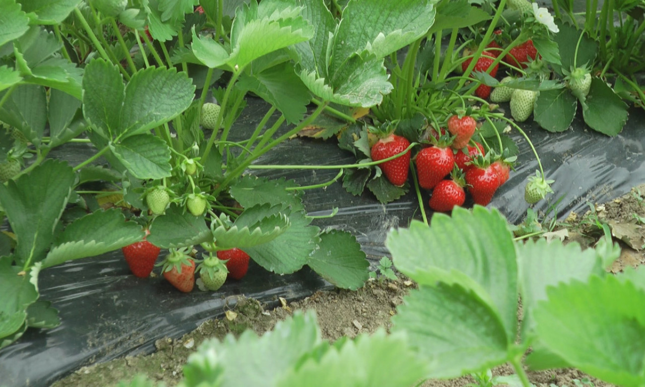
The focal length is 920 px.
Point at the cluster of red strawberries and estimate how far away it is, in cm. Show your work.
Pixel: (446, 165)
Edge pixels: (371, 151), (508, 177)
Size in pixels = √((508 − 371)² + (177 − 151)²) = 139 px
Actual size ≈ 11.4 cm
Distance = focal length × actual size / size in pixels = 920 × 11.4 / 139 = 75.5 cm
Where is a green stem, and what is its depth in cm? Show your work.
Pixel: (333, 166)
Edge pixels: (246, 167), (418, 144)
Size in pixels = √((418 − 246)² + (167 − 144)²) = 174 px
Actual size ≈ 13.3 cm
Distance = focal length × actual size / size in pixels = 920 × 13.3 / 174 = 70.3 cm
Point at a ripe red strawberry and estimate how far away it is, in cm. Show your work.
Pixel: (394, 165)
Edge pixels: (387, 136), (400, 185)
Size in pixels = √((400 − 387)² + (185 − 136)²) = 51 px
Actual size ≈ 4.2 cm
Distance = focal length × actual size / size in pixels = 920 × 4.2 / 51 = 75.8 cm
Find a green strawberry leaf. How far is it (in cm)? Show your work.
Pixel: (463, 257)
Edge pixels: (392, 231), (516, 283)
Size in pixels = √((516 − 392)² + (283 − 231)²) = 134 px
Actual size ≈ 6.1 cm
Distance = focal length × actual size / size in pixels = 920 × 6.1 / 134 = 41.9 cm
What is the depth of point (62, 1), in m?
0.558
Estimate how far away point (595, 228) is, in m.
0.761
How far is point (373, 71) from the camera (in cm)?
55.8
